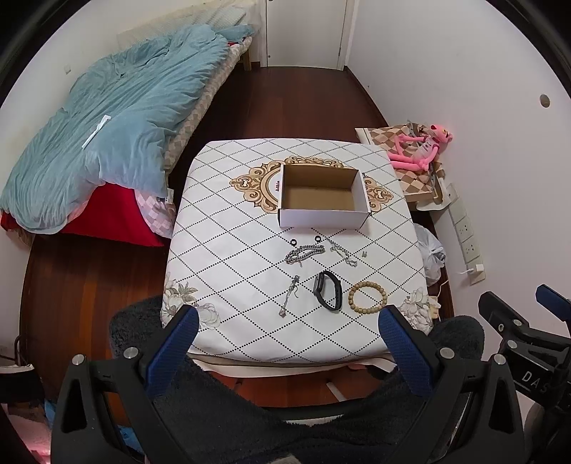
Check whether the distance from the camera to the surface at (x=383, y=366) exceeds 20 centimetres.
yep
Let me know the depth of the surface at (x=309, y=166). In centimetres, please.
46.5 centimetres
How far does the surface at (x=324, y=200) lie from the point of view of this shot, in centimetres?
50.6 centimetres
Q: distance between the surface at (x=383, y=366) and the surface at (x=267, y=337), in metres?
0.271 metres
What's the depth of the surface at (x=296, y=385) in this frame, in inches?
27.6 inches
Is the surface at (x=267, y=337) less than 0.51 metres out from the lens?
yep
